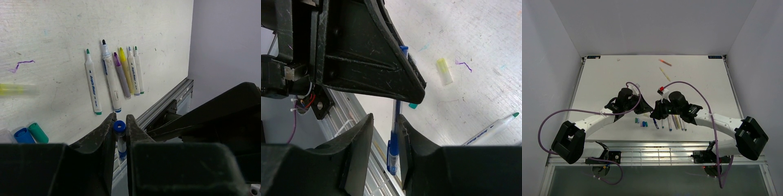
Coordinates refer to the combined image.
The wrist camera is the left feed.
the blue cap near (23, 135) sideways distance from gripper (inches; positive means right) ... -4.5
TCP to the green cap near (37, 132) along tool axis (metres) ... 0.011
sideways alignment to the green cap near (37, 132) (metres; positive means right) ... -0.107
